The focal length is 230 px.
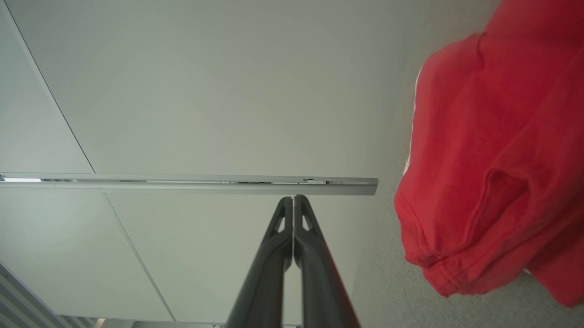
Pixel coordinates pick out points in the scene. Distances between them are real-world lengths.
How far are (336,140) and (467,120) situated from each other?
571 millimetres

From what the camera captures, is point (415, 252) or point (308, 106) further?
point (308, 106)

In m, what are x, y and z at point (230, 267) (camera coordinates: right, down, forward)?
(-0.283, 0.396, 1.031)

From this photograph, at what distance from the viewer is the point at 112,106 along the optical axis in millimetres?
664

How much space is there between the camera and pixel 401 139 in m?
0.354

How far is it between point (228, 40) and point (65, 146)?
67.2cm

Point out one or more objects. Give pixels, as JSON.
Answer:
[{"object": "garment", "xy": [492, 160]}]

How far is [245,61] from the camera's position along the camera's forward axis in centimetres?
59.0

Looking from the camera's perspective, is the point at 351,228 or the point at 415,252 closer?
the point at 415,252

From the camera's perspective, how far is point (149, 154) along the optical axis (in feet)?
2.445

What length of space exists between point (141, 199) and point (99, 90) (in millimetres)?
391

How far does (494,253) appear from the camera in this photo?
0.381ft

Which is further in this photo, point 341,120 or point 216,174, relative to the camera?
point 216,174

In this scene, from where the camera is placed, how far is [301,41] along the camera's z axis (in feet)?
1.833

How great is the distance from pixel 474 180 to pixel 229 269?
3.519ft

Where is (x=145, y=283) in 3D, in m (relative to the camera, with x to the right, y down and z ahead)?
(-0.732, 0.511, 1.110)

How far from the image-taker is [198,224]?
0.898m

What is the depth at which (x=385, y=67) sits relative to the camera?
0.583 meters
